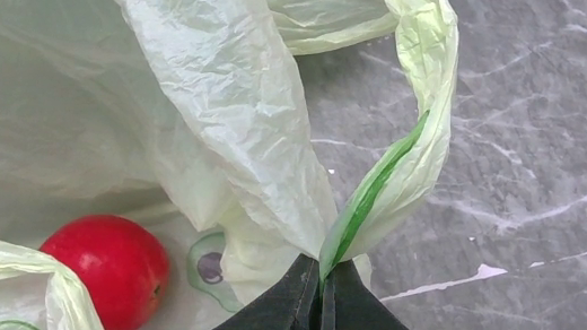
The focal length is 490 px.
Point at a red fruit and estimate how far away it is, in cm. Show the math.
Pixel: (115, 255)
Edge pixels: (78, 219), (154, 312)
Size in the image = √((154 - 78)² + (312 - 219)²) = 120 px
Actual size ≈ 7.4 cm
Depth = focal length × actual size / size in the image = 490 × 7.4 / 120 = 30.2 cm
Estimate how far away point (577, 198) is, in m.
0.374
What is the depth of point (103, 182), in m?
0.300
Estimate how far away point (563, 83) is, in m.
0.397
